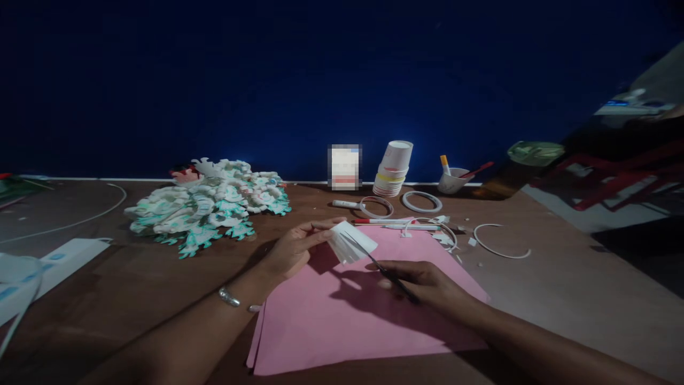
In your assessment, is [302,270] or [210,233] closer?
[302,270]

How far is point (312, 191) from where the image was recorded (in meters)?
0.491

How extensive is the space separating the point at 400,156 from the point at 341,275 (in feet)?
1.078

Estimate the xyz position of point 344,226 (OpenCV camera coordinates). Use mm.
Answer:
(13, 70, 276)

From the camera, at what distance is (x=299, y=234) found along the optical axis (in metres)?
0.281

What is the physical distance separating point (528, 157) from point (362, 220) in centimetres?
38.2

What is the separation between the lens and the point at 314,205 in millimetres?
442

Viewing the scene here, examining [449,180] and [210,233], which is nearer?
[210,233]

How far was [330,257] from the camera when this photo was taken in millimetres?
314

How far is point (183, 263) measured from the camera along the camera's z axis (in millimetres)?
314

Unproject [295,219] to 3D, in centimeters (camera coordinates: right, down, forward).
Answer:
(-9.4, 8.0, 40.0)

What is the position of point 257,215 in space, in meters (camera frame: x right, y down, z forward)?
(-0.190, 0.070, 0.414)

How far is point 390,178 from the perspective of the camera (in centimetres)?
41.3

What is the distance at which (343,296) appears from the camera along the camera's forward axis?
26.5 cm

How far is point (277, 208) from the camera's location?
42.2 centimetres

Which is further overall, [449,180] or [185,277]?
[449,180]

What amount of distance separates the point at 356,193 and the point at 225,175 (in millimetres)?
331

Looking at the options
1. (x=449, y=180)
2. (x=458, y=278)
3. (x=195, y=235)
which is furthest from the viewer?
(x=449, y=180)

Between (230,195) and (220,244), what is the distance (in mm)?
136

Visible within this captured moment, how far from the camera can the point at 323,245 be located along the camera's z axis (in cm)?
32.5

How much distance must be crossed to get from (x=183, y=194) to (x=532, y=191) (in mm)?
2371

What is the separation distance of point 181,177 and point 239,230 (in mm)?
184

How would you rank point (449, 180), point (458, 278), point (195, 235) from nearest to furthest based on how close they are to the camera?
point (458, 278) < point (195, 235) < point (449, 180)
